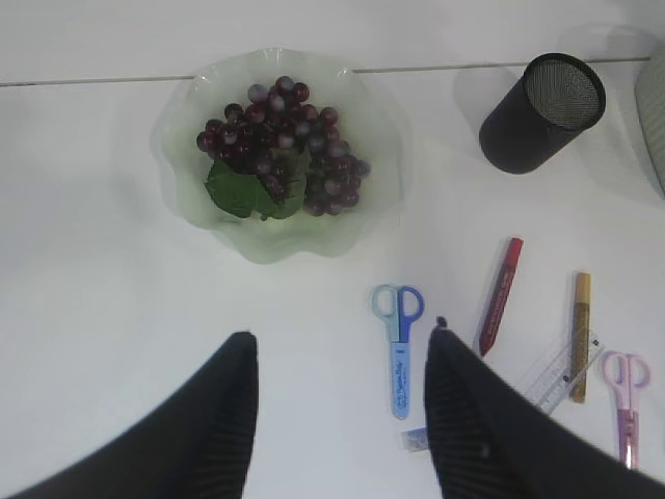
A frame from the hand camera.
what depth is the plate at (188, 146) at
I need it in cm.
47.0 centimetres

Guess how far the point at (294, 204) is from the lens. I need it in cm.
47.8 centimetres

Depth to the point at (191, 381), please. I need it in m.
0.094 metres

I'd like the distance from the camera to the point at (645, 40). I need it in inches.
25.5 inches

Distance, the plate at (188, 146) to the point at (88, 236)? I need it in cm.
12.7 centimetres

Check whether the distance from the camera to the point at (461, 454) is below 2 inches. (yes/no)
no

